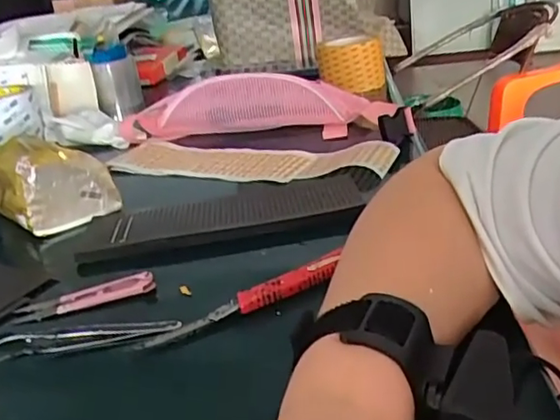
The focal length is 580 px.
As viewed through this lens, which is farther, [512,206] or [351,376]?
[512,206]

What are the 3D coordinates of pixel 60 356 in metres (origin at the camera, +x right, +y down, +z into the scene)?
(-0.141, 0.094, 0.383)

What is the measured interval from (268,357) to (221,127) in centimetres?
49.9

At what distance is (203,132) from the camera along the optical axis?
82.1 cm

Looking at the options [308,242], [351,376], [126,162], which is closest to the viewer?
[351,376]

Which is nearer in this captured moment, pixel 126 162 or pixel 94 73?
pixel 126 162

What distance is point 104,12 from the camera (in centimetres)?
144.2

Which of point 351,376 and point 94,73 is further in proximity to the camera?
point 94,73

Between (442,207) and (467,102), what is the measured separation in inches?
69.06

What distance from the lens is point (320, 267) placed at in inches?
16.35

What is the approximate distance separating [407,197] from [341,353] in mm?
130

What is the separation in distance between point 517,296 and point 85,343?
27.0cm

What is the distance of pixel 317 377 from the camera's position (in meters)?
0.24

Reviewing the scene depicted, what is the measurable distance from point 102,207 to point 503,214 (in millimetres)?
407

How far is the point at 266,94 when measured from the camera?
0.78 m

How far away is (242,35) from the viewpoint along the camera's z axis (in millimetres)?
1092

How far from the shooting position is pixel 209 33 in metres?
1.29

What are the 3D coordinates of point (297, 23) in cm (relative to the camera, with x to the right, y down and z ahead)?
(3.2, -35.0, 108.8)

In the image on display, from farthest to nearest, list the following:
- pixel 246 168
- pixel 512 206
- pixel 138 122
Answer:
pixel 138 122, pixel 246 168, pixel 512 206

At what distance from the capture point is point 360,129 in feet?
2.54

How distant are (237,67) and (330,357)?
96.5cm

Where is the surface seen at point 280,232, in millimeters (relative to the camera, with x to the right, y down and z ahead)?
(1, 19, 502)

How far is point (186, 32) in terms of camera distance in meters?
1.49
